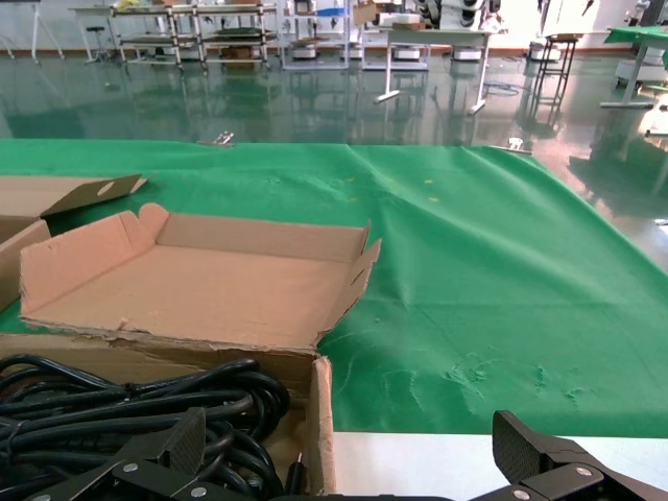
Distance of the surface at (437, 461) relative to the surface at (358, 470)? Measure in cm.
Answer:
Just about 4.7 cm.
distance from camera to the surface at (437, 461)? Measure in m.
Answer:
It's roughly 0.240 m from the lens.
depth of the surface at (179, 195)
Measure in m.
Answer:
0.555 m from the camera.
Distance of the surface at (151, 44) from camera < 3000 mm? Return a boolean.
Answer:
False
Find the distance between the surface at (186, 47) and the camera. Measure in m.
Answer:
I'd say 4.844 m.
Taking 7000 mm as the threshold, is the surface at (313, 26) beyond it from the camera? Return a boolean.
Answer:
False
